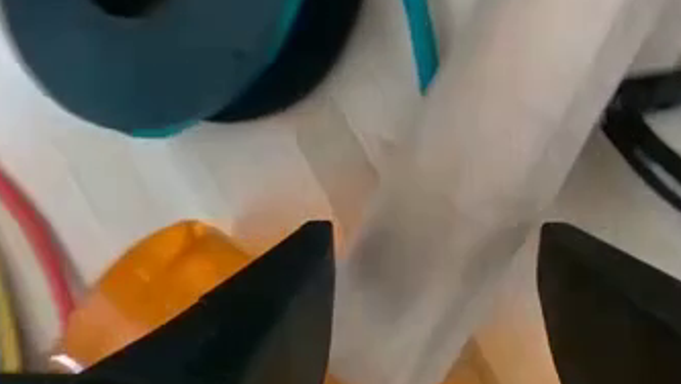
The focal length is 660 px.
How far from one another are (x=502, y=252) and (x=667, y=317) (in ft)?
0.131

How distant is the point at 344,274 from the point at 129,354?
0.056m

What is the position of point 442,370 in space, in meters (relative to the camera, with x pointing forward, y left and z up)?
(0.118, -0.018, -0.031)

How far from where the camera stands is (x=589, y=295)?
0.279ft

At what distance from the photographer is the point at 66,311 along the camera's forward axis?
18.2 centimetres

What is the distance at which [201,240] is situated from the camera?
0.461 feet

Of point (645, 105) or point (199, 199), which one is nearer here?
point (645, 105)

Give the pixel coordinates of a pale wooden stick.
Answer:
(485, 137)

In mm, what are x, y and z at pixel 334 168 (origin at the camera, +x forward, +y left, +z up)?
(153, 1, 6)

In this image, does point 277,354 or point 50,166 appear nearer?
point 277,354

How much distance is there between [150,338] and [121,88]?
0.072 metres

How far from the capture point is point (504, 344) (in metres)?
0.145

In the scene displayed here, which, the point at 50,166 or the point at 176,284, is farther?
the point at 50,166

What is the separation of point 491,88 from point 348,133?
0.166ft

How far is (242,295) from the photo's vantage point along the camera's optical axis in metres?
0.078

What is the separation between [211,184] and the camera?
0.164 m

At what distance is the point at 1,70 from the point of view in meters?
0.181

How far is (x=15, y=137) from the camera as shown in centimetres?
18.3
